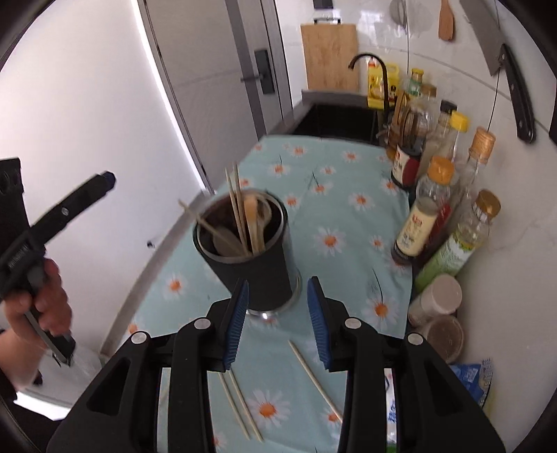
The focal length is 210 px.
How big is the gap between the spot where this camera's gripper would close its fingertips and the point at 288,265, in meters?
0.124

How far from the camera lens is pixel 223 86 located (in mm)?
1059

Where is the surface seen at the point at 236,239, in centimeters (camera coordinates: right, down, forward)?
(-5.1, 1.1, 27.6)

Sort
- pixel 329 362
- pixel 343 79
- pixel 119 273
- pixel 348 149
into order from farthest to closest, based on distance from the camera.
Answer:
pixel 119 273
pixel 343 79
pixel 348 149
pixel 329 362

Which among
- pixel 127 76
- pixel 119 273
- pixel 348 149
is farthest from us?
pixel 119 273

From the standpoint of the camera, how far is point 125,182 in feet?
3.805

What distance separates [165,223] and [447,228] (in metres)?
1.787

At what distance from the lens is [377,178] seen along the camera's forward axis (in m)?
0.474

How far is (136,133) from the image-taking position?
1127 millimetres

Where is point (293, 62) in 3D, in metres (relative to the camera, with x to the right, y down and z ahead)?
(0.087, -0.841, 0.815)

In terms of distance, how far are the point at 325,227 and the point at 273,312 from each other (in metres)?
0.189

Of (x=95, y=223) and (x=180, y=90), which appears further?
(x=180, y=90)

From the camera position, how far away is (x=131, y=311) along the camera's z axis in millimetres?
1248

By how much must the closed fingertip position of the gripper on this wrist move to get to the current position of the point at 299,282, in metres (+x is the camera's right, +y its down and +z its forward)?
(0.036, 0.045, 0.210)

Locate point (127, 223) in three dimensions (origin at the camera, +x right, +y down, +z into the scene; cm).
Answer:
(-104.8, -6.0, 124.7)

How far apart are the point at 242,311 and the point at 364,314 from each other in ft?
0.840

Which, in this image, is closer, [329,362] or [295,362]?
[329,362]

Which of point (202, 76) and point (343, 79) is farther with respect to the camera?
point (202, 76)

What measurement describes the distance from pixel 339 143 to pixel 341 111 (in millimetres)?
406

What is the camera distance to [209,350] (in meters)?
0.067

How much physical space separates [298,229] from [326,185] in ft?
0.479

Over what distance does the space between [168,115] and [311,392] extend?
5.793 ft

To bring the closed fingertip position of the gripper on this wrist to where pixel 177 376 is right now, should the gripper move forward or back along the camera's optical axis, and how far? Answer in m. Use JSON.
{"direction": "back", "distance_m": 0.080}

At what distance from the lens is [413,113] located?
0.315 metres

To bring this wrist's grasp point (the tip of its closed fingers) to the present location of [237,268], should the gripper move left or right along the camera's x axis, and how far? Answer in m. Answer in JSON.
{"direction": "left", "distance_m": 0.038}

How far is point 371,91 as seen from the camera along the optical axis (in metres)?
0.743

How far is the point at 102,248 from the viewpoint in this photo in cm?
107.6
